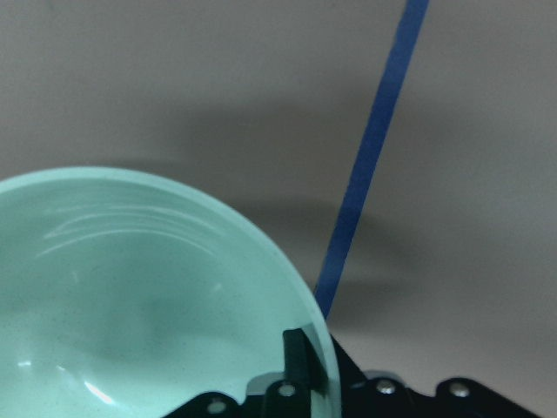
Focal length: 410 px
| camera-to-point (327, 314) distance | 19.0 centimetres. |
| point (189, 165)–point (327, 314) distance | 9.3 centimetres. |
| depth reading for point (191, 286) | 18.0 centimetres. |
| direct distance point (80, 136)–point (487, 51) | 17.4 centimetres. |
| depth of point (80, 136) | 17.3 centimetres. |
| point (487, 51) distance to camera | 16.8 centimetres. |
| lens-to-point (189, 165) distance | 17.7 centimetres. |
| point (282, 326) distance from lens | 16.9 centimetres. |
